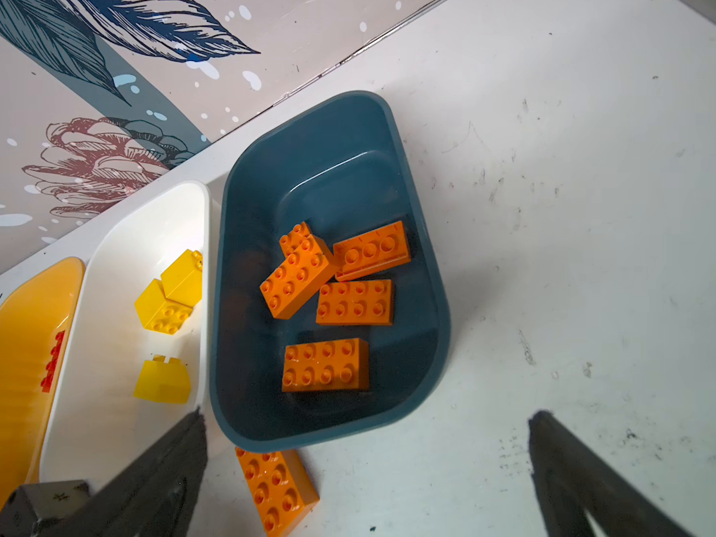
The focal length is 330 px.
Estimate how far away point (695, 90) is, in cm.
23.1
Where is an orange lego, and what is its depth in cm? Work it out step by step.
Position in the image: (276, 484)
Edge pixels: (252, 494), (307, 473)
Apparent size = sqrt((307 - 252)^2 + (494 - 473)^2) = 59 px
Actual size: about 3.8 cm
Distance from the camera = focal length * actual size / apparent size = 330 * 3.8 / 59 = 21.3 cm
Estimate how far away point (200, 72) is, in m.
0.43
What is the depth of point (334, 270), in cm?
26.4
